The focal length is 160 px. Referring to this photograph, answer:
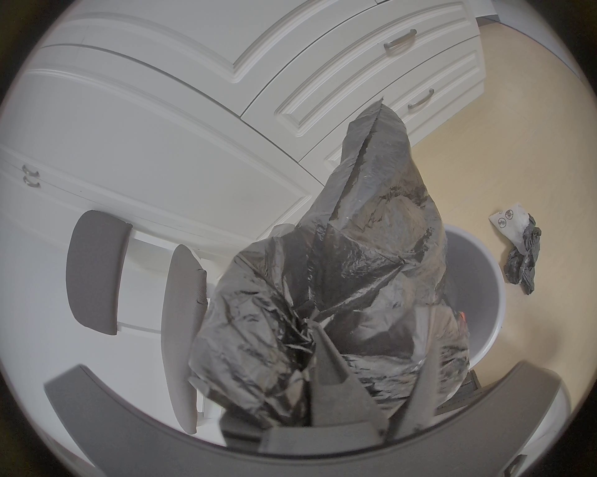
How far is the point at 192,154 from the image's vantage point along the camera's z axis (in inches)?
11.82

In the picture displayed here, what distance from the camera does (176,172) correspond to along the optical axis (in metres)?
0.317

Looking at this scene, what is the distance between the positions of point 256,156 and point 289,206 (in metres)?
0.208

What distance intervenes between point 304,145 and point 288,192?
0.153 m

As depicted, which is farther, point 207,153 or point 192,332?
point 207,153

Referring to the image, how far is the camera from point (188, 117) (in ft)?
0.770

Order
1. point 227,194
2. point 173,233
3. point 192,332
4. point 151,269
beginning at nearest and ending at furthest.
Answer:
point 192,332
point 227,194
point 173,233
point 151,269

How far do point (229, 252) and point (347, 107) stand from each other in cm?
64.3

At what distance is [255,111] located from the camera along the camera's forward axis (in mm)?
271

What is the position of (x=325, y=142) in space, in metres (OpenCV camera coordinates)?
(0.071, -0.248, 0.373)

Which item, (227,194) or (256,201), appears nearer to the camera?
(227,194)

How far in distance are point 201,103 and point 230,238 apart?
1.465ft

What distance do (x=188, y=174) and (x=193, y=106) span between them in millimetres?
165

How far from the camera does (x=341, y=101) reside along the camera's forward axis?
0.289 m

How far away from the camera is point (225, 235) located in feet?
1.835

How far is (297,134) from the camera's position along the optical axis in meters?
0.339

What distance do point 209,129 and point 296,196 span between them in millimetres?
310

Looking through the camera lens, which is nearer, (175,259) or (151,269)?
(175,259)

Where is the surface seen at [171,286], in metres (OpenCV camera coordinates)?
(-0.328, 0.122, 0.341)

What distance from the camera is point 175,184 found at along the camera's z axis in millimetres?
340

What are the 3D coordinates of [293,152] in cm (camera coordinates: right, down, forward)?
(-1.2, -21.8, 37.6)

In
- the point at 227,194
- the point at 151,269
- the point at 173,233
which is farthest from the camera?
the point at 151,269

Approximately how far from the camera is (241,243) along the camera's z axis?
62.3cm
